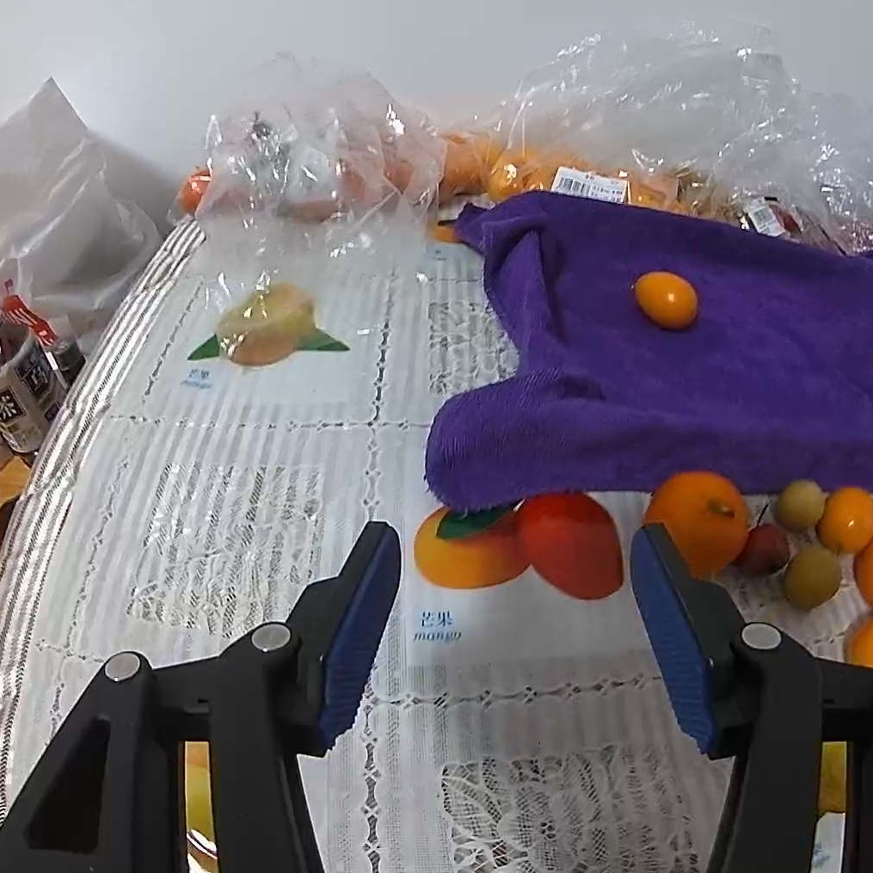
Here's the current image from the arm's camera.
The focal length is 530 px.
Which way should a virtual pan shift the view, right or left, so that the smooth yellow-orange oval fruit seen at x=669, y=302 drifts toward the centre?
Right
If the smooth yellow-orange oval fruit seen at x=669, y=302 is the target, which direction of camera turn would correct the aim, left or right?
Right
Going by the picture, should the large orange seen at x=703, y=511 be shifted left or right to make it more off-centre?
Right
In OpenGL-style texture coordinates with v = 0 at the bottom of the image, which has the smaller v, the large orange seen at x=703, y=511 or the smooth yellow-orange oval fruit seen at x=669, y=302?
The large orange
